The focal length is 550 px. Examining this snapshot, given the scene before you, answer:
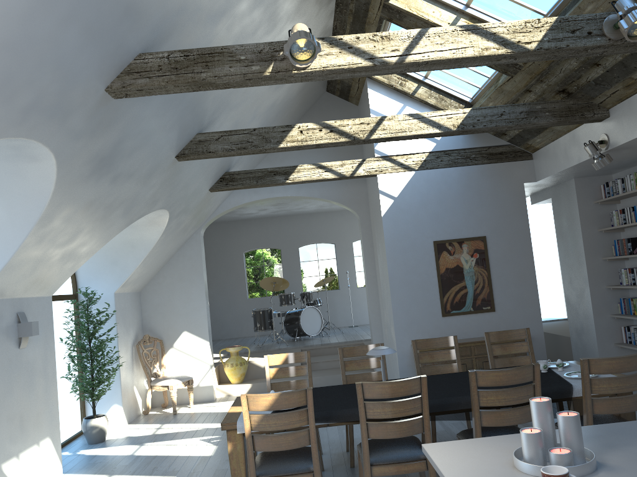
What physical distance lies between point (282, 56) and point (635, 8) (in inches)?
91.6

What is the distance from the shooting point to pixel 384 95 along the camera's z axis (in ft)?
25.5

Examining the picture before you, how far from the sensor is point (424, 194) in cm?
768

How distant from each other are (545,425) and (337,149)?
7.18 metres

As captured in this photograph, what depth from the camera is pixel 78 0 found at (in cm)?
288

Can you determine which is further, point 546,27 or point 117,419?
point 117,419

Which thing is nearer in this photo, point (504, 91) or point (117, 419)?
point (504, 91)

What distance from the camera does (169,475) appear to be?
523 centimetres

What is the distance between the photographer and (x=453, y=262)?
761 cm

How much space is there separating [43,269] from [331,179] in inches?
157

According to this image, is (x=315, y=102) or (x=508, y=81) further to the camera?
(x=315, y=102)

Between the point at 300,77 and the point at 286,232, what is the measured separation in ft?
33.8

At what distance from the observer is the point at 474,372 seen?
3.58 m

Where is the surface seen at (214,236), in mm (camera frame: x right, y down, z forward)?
(-2628, -55, 13997)

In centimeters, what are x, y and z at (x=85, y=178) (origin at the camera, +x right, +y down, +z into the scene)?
(-186, -48, 440)

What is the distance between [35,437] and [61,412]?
1.81 meters

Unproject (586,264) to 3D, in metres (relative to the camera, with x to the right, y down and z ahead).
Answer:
(3.71, 0.37, 7.65)

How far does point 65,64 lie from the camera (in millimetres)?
3173

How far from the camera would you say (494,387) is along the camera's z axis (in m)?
4.22

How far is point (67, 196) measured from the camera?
14.3 feet

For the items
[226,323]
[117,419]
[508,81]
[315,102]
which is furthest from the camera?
[226,323]

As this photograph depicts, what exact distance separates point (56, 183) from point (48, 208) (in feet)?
0.93

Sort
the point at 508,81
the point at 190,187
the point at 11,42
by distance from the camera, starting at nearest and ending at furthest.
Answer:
the point at 11,42 → the point at 508,81 → the point at 190,187
